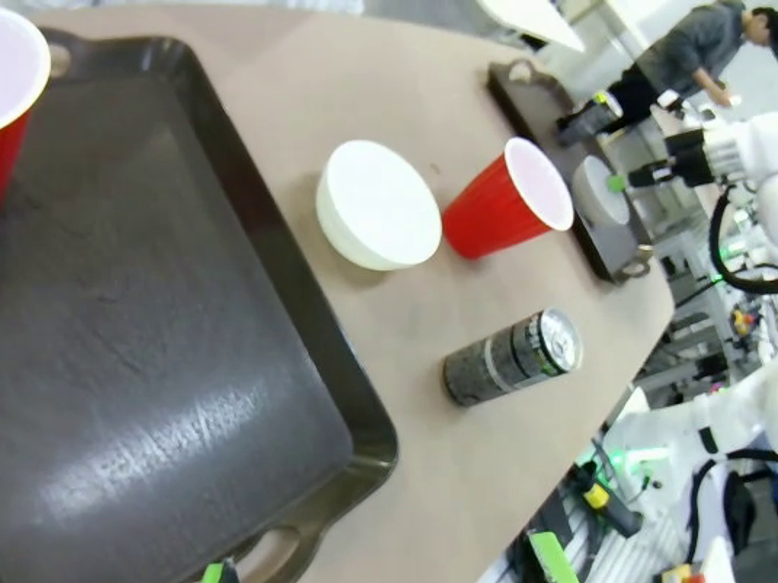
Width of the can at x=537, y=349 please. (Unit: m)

0.048

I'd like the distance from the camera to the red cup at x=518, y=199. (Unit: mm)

433

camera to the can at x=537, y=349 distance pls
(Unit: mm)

367

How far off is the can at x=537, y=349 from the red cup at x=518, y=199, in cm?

14.7

